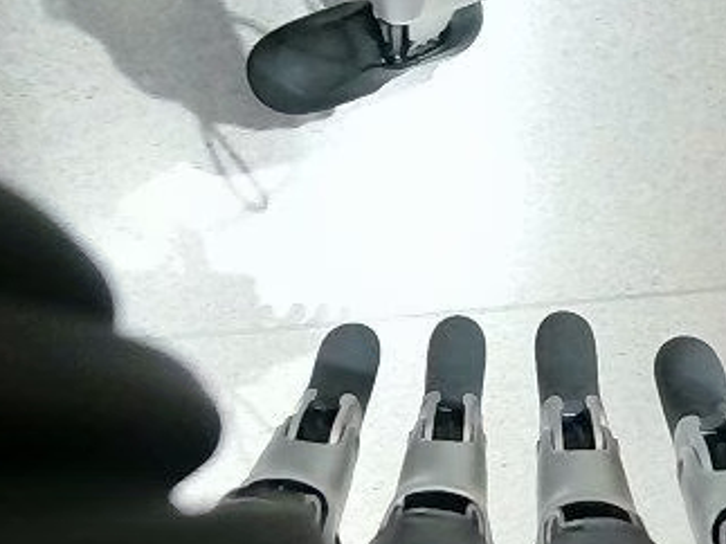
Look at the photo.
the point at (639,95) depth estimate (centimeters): 52.7
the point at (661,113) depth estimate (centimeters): 52.9
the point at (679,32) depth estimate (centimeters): 51.6
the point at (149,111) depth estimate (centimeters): 53.4
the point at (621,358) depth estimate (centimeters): 57.3
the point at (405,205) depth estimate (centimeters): 55.1
